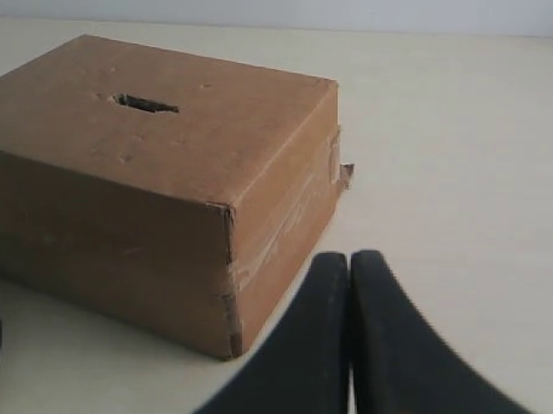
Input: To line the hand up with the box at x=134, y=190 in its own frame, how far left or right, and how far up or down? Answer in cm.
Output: The gripper should go 9.6 cm left and 5.2 cm down.
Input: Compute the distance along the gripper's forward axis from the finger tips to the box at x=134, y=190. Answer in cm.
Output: 15.5 cm ahead.
